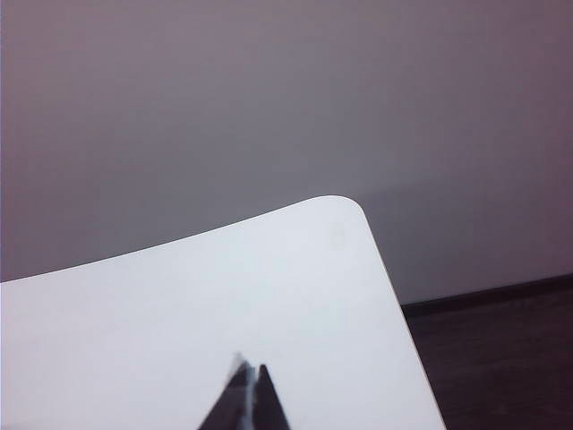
**Question:** depth check: the spot at (x=215, y=290) vs the spot at (x=339, y=64), which is farther
**Answer:** I think the spot at (x=339, y=64).

**Question:** how far the spot at (x=451, y=236) from the spot at (x=117, y=270)
I need it in cm. Roughly is fine.
**Answer:** That's roughly 78 cm.

**Question:** How far back from the lens is the spot at (x=451, y=236)? I need it in cm. Roughly is fine.
**Answer:** I'd estimate 98 cm.

**Question:** the depth at the spot at (x=98, y=69)? I need it in cm. Roughly is fine.
**Answer:** Around 69 cm.

**Question:** Roughly how far is the spot at (x=98, y=69) from the spot at (x=215, y=290) in the actual scene? I need it in cm. Roughly is fine.
**Answer:** The distance is about 50 cm.

